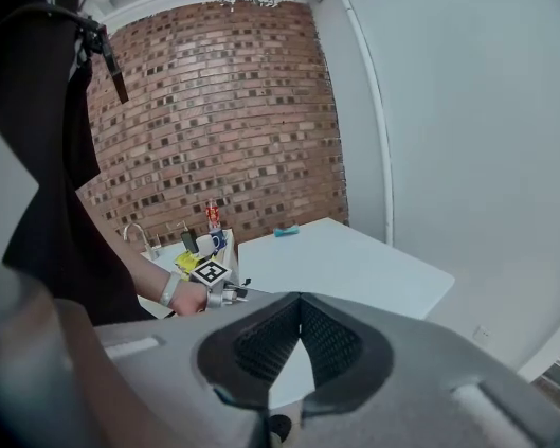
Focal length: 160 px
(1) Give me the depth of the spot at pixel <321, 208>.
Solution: about 108.9 centimeters
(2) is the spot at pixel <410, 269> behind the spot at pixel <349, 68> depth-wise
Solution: no
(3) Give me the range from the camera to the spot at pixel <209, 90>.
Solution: about 72.9 centimeters
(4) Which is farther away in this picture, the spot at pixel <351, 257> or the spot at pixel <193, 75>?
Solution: the spot at pixel <193, 75>
